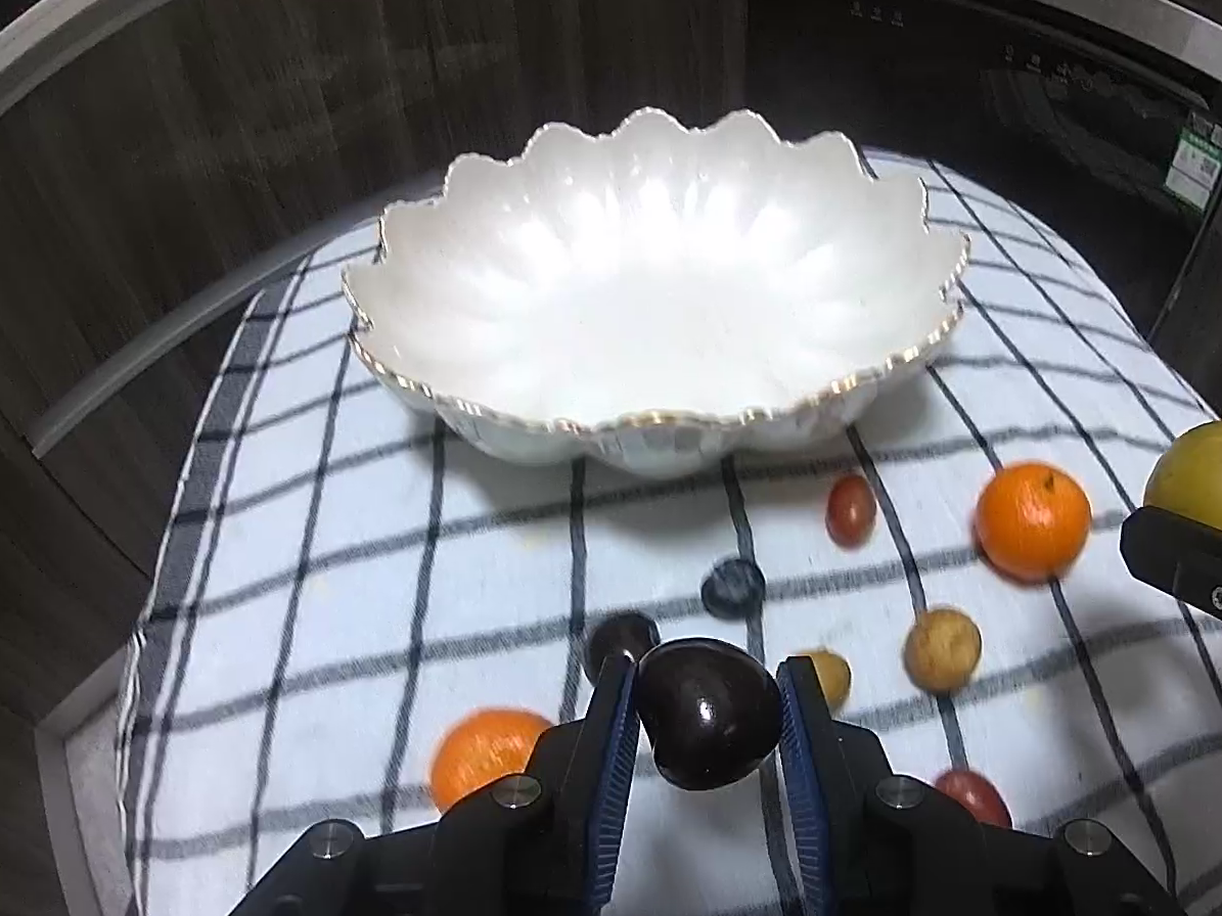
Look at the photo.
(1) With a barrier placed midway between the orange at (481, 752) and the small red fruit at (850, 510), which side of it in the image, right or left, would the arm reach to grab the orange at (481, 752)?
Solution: left
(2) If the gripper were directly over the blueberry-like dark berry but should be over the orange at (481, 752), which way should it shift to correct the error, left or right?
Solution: left
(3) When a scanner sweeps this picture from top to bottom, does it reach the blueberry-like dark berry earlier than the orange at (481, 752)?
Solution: yes
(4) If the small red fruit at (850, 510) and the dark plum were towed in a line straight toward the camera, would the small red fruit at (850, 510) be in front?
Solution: no
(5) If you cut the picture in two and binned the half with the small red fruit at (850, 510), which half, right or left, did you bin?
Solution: right
